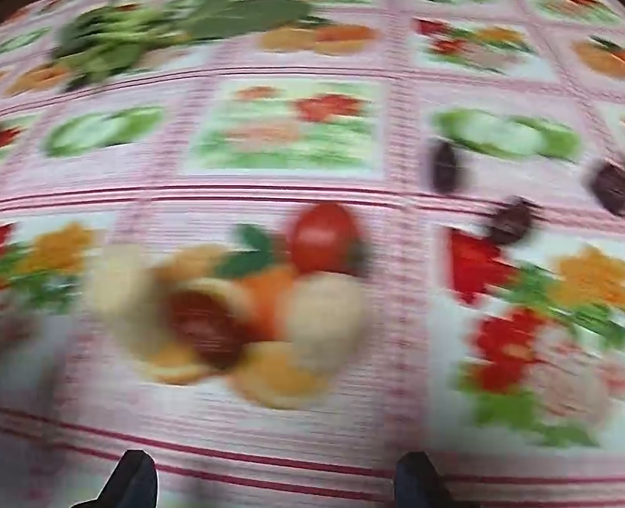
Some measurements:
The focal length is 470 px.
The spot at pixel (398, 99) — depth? 263 millimetres
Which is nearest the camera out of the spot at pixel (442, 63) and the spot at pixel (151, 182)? The spot at pixel (151, 182)
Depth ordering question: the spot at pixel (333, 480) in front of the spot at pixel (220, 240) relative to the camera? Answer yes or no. Yes
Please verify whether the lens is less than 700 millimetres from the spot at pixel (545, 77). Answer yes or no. Yes
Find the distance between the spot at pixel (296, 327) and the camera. 144 millimetres
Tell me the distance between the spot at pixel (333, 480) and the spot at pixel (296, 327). 49 millimetres
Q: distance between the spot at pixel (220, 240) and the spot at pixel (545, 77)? 246 millimetres
